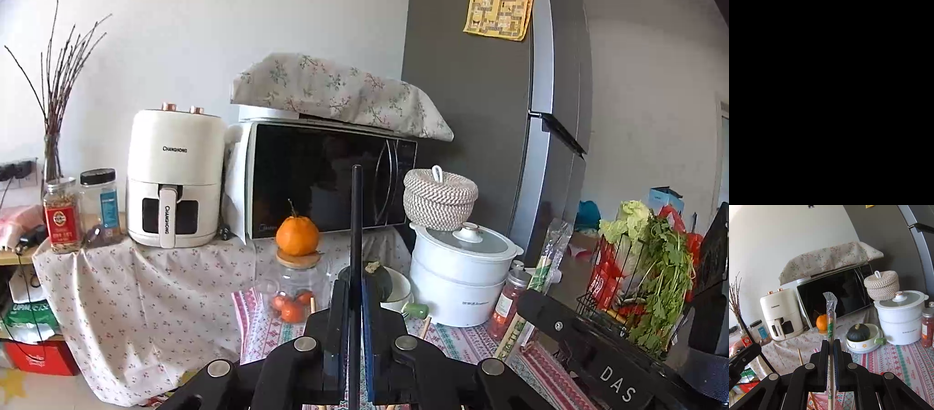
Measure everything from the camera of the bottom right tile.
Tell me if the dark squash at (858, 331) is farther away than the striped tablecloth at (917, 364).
Yes
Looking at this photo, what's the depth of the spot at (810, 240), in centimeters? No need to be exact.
Relative to the camera, the spot at (810, 240) sits at a depth of 88 cm.
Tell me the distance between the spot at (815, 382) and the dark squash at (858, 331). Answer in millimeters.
From the spot at (815, 382) to the dark squash at (858, 331) it is 441 mm.
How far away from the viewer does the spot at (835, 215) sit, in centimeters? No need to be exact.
The estimated depth of the spot at (835, 215) from the camera is 88 cm.
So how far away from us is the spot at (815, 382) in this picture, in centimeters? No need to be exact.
The distance from the camera to the spot at (815, 382) is 6 cm.
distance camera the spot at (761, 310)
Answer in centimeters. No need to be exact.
The distance between the lens and the spot at (761, 310) is 85 cm.
